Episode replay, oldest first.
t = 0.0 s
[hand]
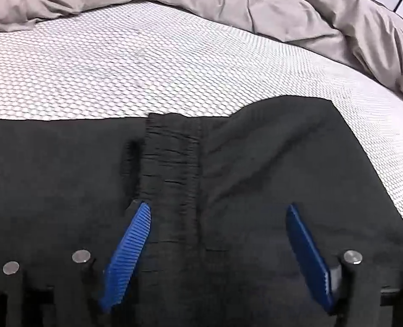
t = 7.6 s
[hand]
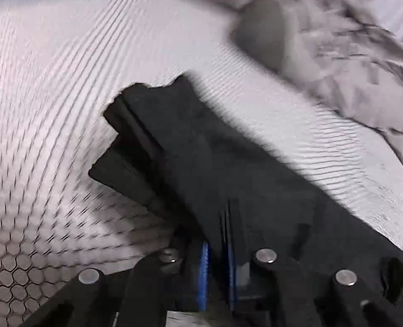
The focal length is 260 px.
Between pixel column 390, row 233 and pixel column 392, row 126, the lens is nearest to pixel column 390, row 233.
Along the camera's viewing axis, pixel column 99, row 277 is 7.1 cm out.
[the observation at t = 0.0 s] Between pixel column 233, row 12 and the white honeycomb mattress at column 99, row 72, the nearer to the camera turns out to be the white honeycomb mattress at column 99, row 72.
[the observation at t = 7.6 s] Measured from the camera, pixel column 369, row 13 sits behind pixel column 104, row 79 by 32.0 cm.
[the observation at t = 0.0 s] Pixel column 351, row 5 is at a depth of 51.7 cm.
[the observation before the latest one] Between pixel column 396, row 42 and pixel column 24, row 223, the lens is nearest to pixel column 24, row 223.
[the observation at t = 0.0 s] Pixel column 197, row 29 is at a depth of 45.7 cm.
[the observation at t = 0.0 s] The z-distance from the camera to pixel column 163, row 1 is 48.8 cm.
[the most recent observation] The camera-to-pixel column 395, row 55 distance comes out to 55.9 cm.
